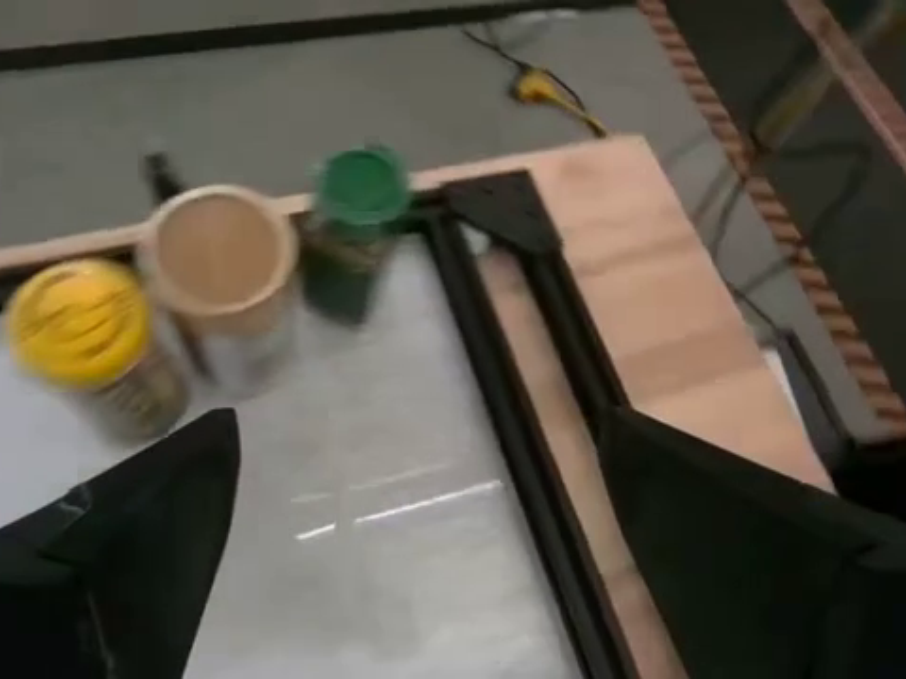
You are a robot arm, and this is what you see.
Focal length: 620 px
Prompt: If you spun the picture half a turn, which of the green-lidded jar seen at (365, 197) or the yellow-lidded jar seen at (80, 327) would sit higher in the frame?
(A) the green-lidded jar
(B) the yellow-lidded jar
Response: (B) the yellow-lidded jar

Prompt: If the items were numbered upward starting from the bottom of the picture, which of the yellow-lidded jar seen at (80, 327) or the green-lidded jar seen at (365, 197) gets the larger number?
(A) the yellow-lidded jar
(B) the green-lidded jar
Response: (B) the green-lidded jar

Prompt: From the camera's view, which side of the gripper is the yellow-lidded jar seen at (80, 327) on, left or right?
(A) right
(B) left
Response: (B) left

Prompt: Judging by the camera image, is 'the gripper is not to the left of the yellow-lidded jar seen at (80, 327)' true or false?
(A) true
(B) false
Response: (A) true

